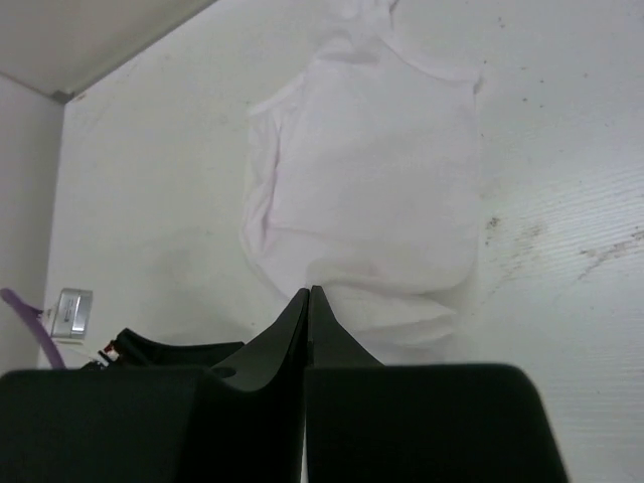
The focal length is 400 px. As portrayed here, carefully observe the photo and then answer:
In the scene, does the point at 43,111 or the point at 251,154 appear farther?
the point at 43,111

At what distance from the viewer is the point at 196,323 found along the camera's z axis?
0.478 m

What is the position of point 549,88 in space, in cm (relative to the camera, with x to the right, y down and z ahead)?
(18.7, -13.0, 32.4)

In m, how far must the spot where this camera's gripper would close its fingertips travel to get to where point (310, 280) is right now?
0.259

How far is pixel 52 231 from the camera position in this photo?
0.708m

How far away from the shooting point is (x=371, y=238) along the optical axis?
0.381 meters

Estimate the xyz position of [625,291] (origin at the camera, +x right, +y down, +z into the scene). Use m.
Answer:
(0.212, 0.032, 0.274)

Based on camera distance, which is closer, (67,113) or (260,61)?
(260,61)

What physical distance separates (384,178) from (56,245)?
614 millimetres

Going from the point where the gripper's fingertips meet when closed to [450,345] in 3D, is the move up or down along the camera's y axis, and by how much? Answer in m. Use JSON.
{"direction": "down", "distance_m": 0.064}

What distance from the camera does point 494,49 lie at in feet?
1.162

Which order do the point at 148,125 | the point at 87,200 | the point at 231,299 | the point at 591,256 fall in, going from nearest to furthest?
the point at 591,256, the point at 231,299, the point at 148,125, the point at 87,200

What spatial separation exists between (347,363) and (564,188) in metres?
0.298

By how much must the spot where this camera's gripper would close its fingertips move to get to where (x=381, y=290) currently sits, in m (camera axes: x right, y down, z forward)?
(0.059, 0.022, 0.217)

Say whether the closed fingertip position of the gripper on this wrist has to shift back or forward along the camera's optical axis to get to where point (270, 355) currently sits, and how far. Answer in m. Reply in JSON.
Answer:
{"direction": "back", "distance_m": 0.064}

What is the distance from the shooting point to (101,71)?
28.77 inches

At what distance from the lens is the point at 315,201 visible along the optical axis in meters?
0.422

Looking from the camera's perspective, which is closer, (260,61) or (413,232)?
(413,232)

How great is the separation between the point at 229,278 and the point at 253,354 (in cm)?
39.0

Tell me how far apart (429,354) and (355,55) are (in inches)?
12.62

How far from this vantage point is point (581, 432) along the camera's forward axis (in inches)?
10.73

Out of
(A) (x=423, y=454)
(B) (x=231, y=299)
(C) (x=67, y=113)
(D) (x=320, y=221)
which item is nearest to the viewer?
(A) (x=423, y=454)

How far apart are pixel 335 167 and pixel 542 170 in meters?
0.194

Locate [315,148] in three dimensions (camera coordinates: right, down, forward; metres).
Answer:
(-0.009, -0.106, 0.436)

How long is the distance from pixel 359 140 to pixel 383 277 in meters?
0.145

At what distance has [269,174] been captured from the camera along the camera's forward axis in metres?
0.462

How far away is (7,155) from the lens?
73.4 cm
